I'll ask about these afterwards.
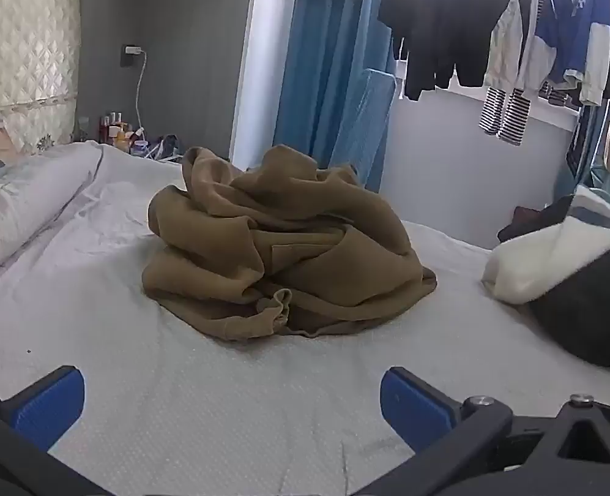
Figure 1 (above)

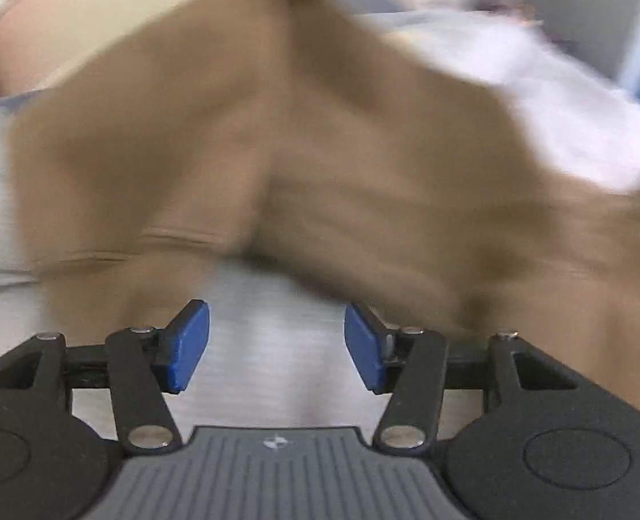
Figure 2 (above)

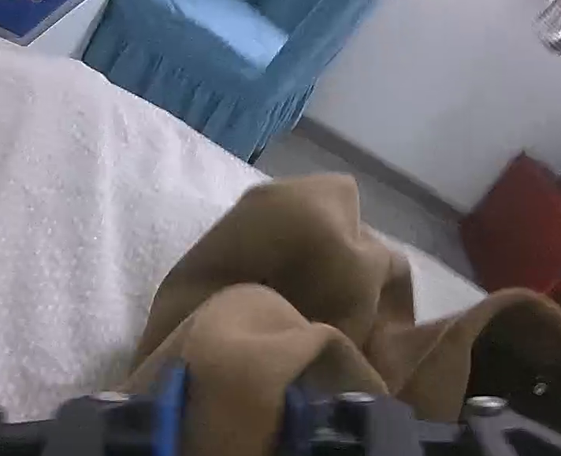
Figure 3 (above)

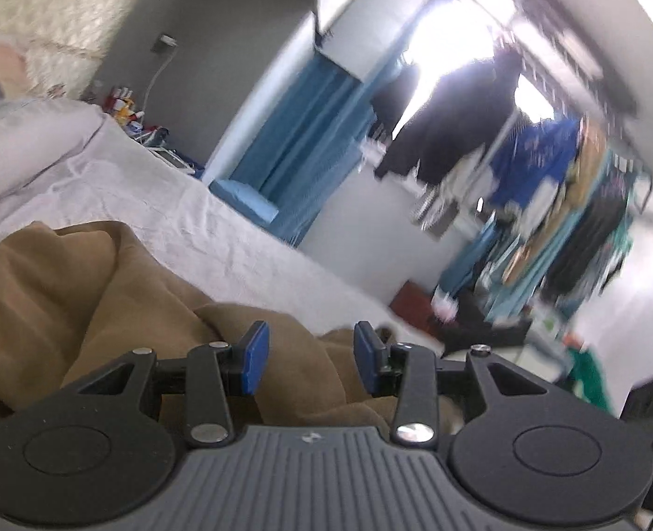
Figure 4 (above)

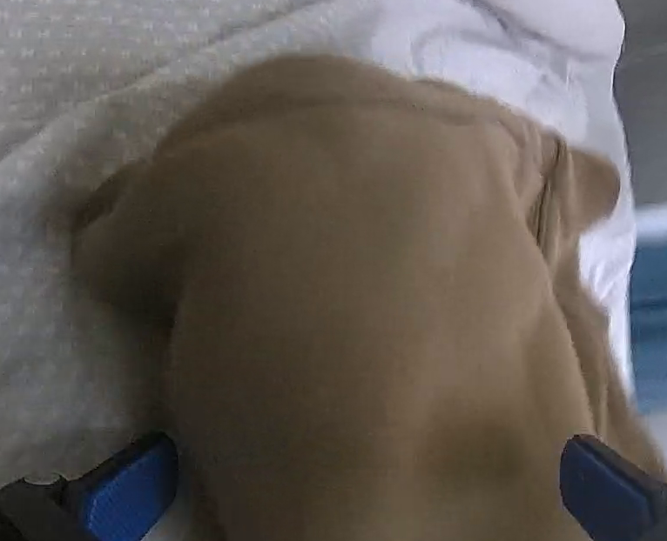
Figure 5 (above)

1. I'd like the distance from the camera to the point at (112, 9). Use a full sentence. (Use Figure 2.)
Along the camera's viewing axis, the point at (112, 9) is 35.0 centimetres out.
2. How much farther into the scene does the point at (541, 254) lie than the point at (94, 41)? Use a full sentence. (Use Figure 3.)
Depth-wise, the point at (541, 254) exceeds the point at (94, 41) by 70.3 centimetres.
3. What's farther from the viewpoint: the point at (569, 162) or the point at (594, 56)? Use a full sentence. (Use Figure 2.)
Comparing how far the point at (569, 162) and the point at (594, 56) are from the camera, the farther is the point at (594, 56).
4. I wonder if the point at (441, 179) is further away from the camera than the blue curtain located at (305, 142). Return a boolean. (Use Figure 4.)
false
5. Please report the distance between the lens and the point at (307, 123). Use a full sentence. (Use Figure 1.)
The estimated depth of the point at (307, 123) from the camera is 264.8 centimetres.
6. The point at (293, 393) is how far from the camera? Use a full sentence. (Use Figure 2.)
Relative to the camera, the point at (293, 393) sits at a depth of 23.0 centimetres.
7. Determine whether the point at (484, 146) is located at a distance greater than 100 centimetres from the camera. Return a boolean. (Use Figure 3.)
true
